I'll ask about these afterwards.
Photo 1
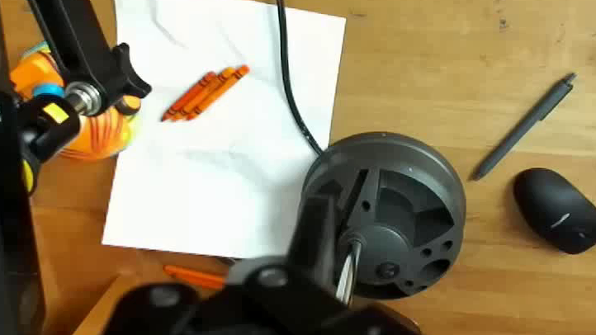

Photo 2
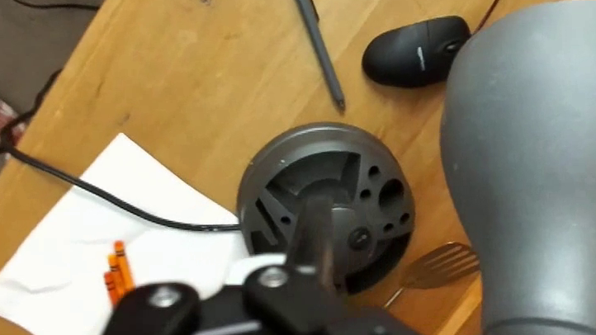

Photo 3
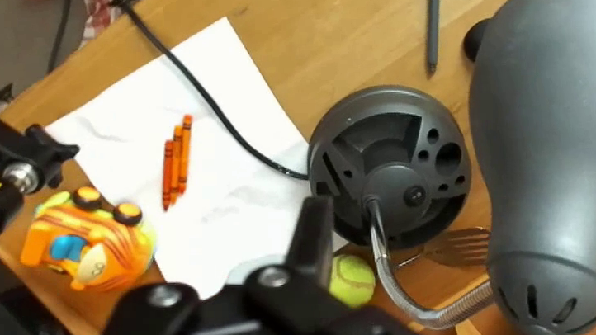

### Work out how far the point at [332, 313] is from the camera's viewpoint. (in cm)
9.9

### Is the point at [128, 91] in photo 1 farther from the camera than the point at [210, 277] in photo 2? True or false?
False

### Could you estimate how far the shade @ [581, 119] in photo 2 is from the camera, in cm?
20.9

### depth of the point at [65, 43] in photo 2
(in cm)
124.9

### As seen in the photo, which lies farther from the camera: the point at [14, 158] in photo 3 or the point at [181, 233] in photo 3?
point at [181, 233] in photo 3

